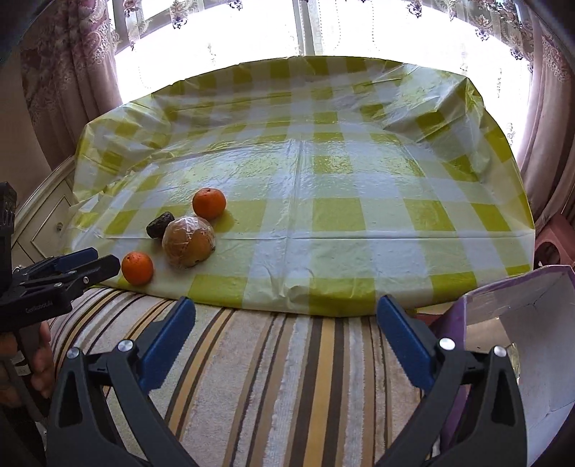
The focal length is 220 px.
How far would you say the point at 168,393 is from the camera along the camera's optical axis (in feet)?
0.344

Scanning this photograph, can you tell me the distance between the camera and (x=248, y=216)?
25.5cm

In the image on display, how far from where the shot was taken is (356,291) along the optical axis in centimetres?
17.5

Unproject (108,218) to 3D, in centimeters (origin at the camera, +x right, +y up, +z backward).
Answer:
(-31.6, 3.3, -29.8)

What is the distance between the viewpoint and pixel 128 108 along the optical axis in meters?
0.438

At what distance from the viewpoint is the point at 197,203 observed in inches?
9.52

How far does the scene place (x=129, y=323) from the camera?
0.152 meters

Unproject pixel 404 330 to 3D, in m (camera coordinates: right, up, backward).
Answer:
(0.049, -0.040, -0.078)

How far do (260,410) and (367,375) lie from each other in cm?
7.7

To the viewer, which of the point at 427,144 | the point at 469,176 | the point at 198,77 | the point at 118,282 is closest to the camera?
the point at 118,282

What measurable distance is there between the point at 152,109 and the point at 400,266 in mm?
744

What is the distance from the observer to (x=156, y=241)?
248mm

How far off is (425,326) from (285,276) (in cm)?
13.3

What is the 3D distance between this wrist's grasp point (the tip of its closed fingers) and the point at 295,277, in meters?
0.063

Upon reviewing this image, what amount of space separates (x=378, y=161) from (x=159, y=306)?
13.78 inches

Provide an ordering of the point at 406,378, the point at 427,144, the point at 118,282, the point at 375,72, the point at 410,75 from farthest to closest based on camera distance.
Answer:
the point at 375,72, the point at 410,75, the point at 427,144, the point at 118,282, the point at 406,378

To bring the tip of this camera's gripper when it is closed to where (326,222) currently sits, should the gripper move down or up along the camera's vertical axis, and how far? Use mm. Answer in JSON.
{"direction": "up", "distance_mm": 52}

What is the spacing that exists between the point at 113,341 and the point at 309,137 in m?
0.434

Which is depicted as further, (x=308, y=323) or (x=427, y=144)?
(x=427, y=144)

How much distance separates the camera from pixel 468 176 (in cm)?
26.6

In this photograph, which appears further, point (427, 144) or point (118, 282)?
point (427, 144)

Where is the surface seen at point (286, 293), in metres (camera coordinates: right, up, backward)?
(-0.001, -0.047, -0.181)

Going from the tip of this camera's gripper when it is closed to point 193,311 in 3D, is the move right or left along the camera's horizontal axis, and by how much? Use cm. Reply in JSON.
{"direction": "left", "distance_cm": 5.0}

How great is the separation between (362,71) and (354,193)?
19.13 inches

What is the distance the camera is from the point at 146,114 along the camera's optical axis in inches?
19.13

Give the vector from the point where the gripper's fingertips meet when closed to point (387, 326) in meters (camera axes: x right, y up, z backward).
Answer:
(0.048, -0.007, 0.036)

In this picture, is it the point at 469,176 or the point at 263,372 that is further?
the point at 469,176
